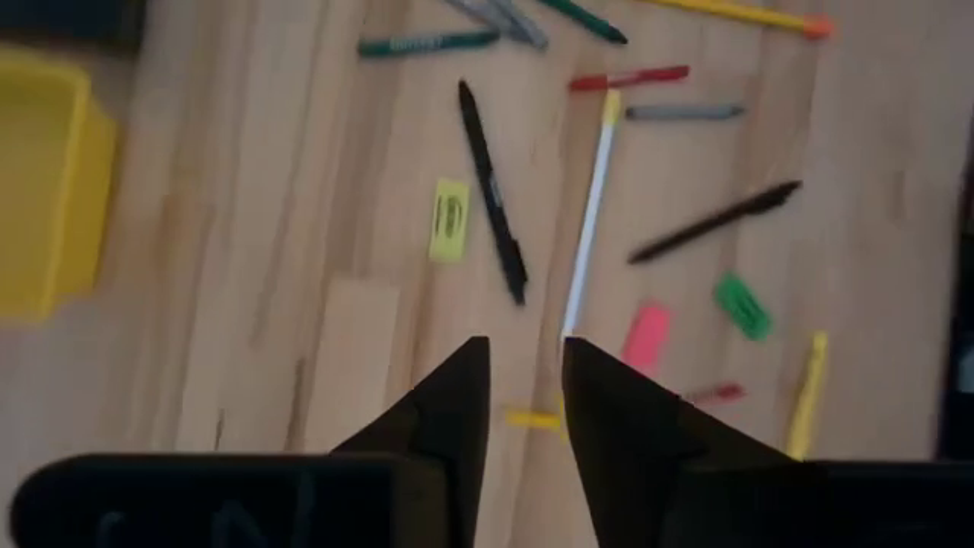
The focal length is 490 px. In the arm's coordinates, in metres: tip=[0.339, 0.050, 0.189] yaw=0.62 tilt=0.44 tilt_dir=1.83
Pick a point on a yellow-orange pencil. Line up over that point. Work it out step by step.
Yellow-orange pencil: pixel (813, 25)
Spot straight below the gripper: (455, 328)
Offset right in the picture ≈ 0.260 m
Offset up in the picture ≈ 0.219 m
Picture right, in the arm's axes = (cos(yaw), sin(yaw)) = (cos(0.62), sin(0.62)) = (0.814, 0.581)
Picture up, in the arm's axes = (-sin(yaw), cos(yaw)) = (-0.581, 0.814)
Move = offset right × picture right + offset up × picture up = 0.260 × (0.814, 0.581) + 0.219 × (-0.581, 0.814) = (0.084, 0.329) m
Target = tip + move = (0.339, 0.050) + (0.084, 0.329) = (0.423, 0.379) m
Distance to move = √(0.084² + 0.329²) = 0.340 m
Lined up already (within 0.02 m)? 0.340 ≥ 0.02, so no
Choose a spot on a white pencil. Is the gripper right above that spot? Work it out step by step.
White pencil: pixel (614, 98)
Spot straight below the gripper: (455, 328)
Offset right in the picture ≈ 0.104 m
Offset up in the picture ≈ 0.151 m
Picture right, in the arm's axes = (cos(yaw), sin(yaw)) = (cos(0.62), sin(0.62)) = (0.814, 0.581)
Picture up, in the arm's axes = (-sin(yaw), cos(yaw)) = (-0.581, 0.814)
Move = offset right × picture right + offset up × picture up = 0.104 × (0.814, 0.581) + 0.151 × (-0.581, 0.814) = (-0.003, 0.183) m
Target = tip + move = (0.339, 0.050) + (-0.003, 0.183) = (0.336, 0.233) m
Distance to move = √((-0.003)² + 0.183²) = 0.183 m
Lined up (within 0.02 m)? 0.183 ≥ 0.02, so no
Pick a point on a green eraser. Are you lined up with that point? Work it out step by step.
Green eraser: pixel (738, 303)
Spot straight below the gripper: (455, 328)
Offset right in the picture ≈ 0.201 m
Offset up in the picture ≈ 0.016 m
Picture right, in the arm's axes = (cos(yaw), sin(yaw)) = (cos(0.62), sin(0.62)) = (0.814, 0.581)
Picture up, in the arm's axes = (-sin(yaw), cos(yaw)) = (-0.581, 0.814)
Move = offset right × picture right + offset up × picture up = 0.201 × (0.814, 0.581) + 0.016 × (-0.581, 0.814) = (0.154, 0.130) m
Target = tip + move = (0.339, 0.050) + (0.154, 0.130) = (0.493, 0.180) m
Distance to move = √(0.154² + 0.130²) = 0.202 m
Lined up (within 0.02 m)? 0.202 ≥ 0.02, so no
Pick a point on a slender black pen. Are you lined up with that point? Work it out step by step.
Slender black pen: pixel (509, 250)
Spot straight below the gripper: (455, 328)
Offset right in the picture ≈ 0.033 m
Offset up in the picture ≈ 0.049 m
Picture right, in the arm's axes = (cos(yaw), sin(yaw)) = (cos(0.62), sin(0.62)) = (0.814, 0.581)
Picture up, in the arm's axes = (-sin(yaw), cos(yaw)) = (-0.581, 0.814)
Move = offset right × picture right + offset up × picture up = 0.033 × (0.814, 0.581) + 0.049 × (-0.581, 0.814) = (-0.002, 0.059) m
Target = tip + move = (0.339, 0.050) + (-0.002, 0.059) = (0.337, 0.109) m
Distance to move = √((-0.002)² + 0.059²) = 0.059 m
Lined up (within 0.02 m)? 0.059 ≥ 0.02, so no
